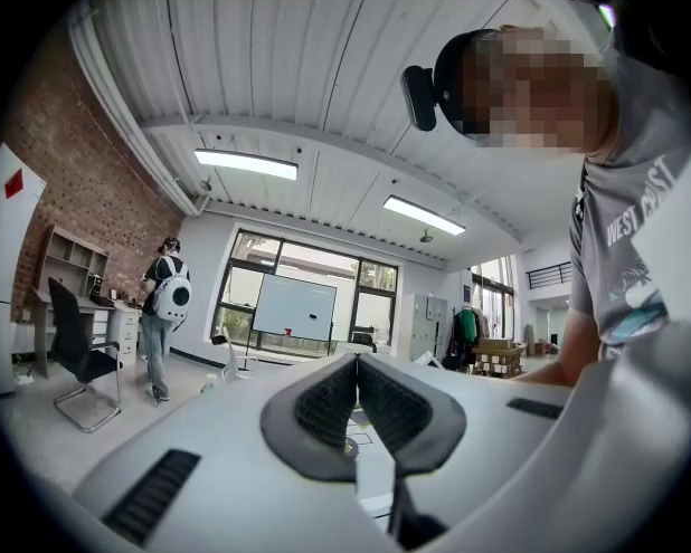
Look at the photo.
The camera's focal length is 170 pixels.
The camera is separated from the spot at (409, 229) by 2.91 meters.
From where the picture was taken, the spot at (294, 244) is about 3.42 meters away.
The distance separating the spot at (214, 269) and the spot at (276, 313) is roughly 1.52 meters.
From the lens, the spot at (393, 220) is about 2.73 meters away.
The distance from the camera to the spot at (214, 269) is 2.65 meters.
